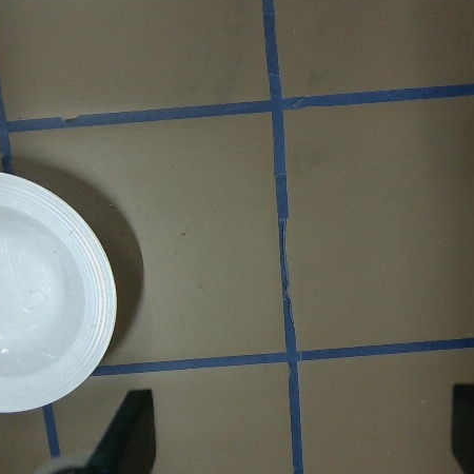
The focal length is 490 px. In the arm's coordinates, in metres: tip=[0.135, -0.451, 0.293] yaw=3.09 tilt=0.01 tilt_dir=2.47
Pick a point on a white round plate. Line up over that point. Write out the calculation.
White round plate: at (21, 290)
Spot straight below the gripper: (274, 245)
Offset right in the picture ≈ -0.236 m
Offset up in the picture ≈ -0.035 m
Picture right, in the arm's axes = (cos(yaw), sin(yaw)) = (cos(3.09), sin(3.09)) = (-0.999, 0.052)
Picture up, in the arm's axes = (-sin(yaw), cos(yaw)) = (-0.052, -0.999)
Move = offset right × picture right + offset up × picture up = -0.236 × (-0.999, 0.052) + (-0.035) × (-0.052, -0.999) = (0.238, 0.023) m
Goal = tip + move = (0.135, -0.451) + (0.238, 0.023) = (0.373, -0.428) m
Distance to move = √(0.238² + 0.023²) = 0.239 m
Lined up already (within 0.02 m)? 0.239 ≥ 0.02, so no
